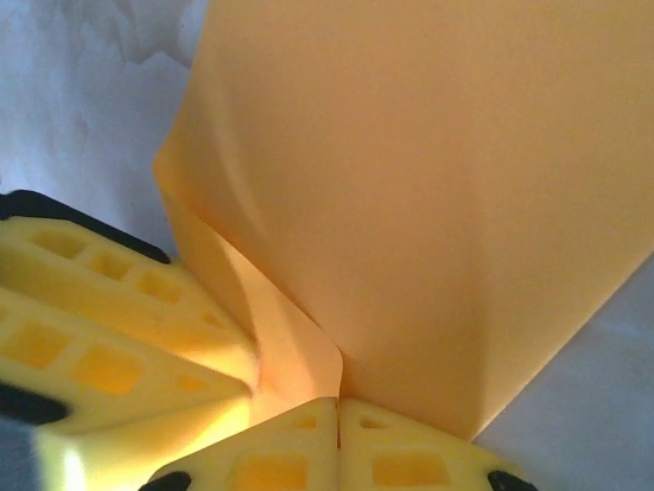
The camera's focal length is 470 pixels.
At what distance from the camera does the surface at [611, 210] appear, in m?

0.059 m.

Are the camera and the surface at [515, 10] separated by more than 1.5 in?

Yes.

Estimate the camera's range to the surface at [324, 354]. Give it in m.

0.095 m.

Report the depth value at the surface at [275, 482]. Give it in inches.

2.8 in.

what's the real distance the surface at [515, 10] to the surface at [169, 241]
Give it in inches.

4.0 in.

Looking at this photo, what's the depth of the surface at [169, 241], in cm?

13.1 cm.

